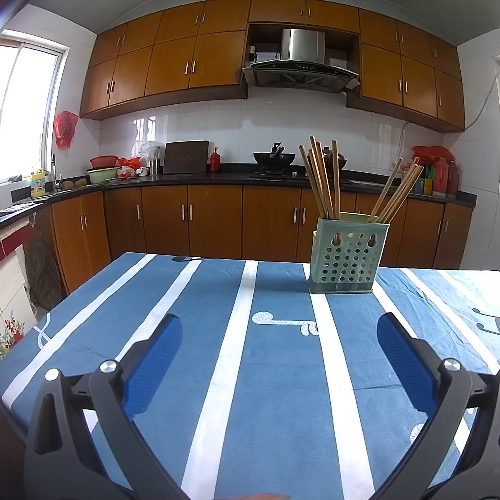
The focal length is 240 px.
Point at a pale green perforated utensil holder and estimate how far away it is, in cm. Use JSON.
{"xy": [344, 262], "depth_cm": 42.4}
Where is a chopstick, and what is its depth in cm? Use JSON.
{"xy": [308, 170], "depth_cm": 34.7}
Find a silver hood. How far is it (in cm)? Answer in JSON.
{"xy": [301, 68], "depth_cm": 133.5}
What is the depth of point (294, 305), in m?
0.400
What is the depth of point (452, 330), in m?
0.322
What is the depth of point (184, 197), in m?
1.504
